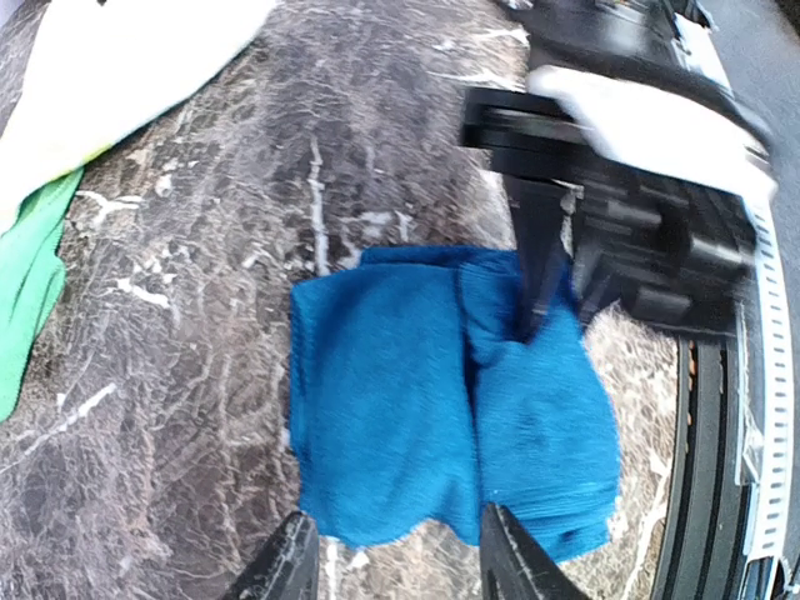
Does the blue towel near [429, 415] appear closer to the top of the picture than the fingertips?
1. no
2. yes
2
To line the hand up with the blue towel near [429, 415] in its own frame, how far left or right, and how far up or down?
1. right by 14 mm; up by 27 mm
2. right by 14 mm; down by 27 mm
2
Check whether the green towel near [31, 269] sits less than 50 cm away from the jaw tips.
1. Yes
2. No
1
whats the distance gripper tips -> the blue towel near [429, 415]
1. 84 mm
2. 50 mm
1
